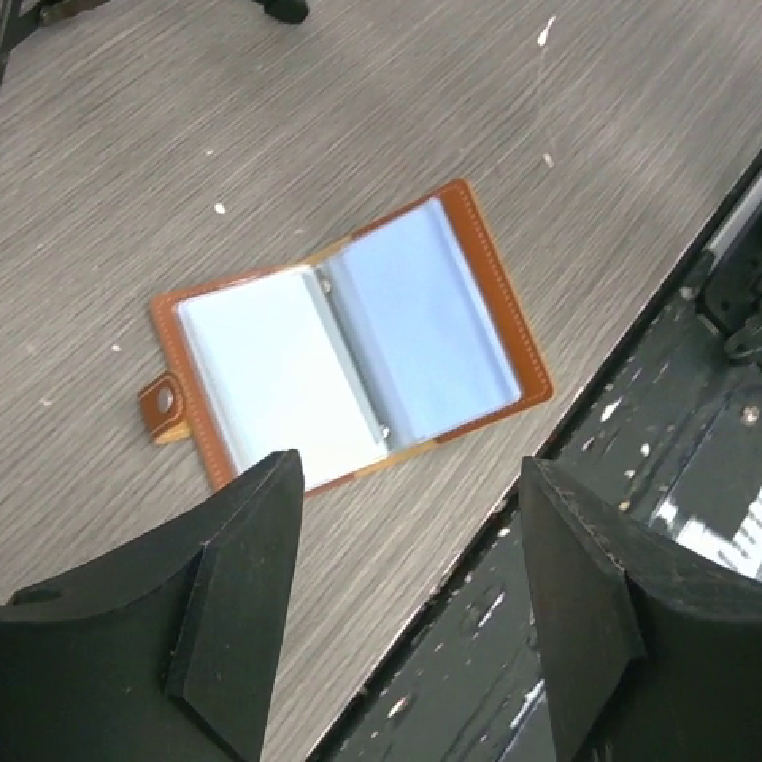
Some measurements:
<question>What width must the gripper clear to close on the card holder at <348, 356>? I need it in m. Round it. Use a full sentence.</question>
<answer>The estimated width of the card holder at <348, 356> is 0.10 m.</answer>
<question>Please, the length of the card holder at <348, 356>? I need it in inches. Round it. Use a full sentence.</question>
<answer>The maximum extent of the card holder at <348, 356> is roughly 6 in.</answer>
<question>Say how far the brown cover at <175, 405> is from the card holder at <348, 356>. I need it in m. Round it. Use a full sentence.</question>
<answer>Taking depth into account, the brown cover at <175, 405> and the card holder at <348, 356> are 0.08 m apart.</answer>
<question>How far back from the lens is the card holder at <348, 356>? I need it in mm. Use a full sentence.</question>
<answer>The card holder at <348, 356> is at a depth of 308 mm.</answer>
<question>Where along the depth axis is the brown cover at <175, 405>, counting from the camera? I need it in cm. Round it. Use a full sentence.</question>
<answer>Seen from the camera, the brown cover at <175, 405> lies at a depth of 28 cm.</answer>
